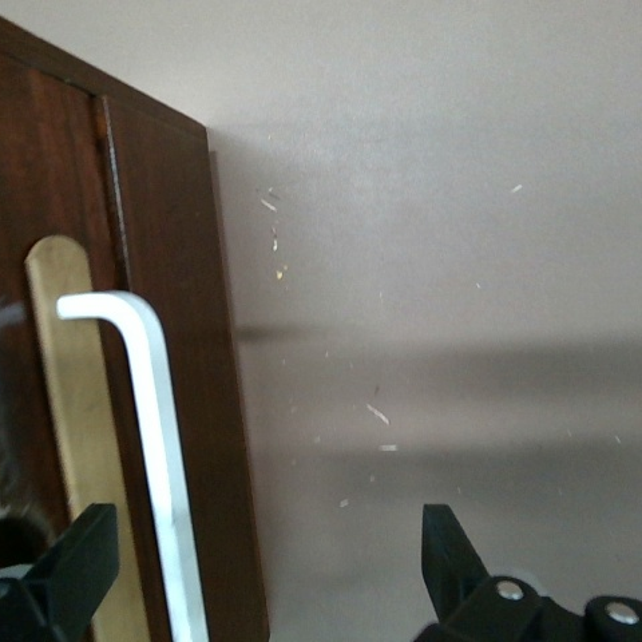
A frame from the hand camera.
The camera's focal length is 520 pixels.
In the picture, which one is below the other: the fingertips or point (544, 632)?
Point (544, 632) appears below the fingertips in the picture.
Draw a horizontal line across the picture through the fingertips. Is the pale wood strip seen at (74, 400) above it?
Yes.
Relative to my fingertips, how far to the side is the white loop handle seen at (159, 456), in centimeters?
Looks like 3.8cm left.
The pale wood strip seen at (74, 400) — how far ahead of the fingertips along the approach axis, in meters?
That'd be 0.010m.
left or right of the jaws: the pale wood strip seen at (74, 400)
Pretty sure it's left.
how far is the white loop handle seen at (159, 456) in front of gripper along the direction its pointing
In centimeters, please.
1.1cm ahead.
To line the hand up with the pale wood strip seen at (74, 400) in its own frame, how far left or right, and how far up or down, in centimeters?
Go 6.6cm left and 3.7cm up.
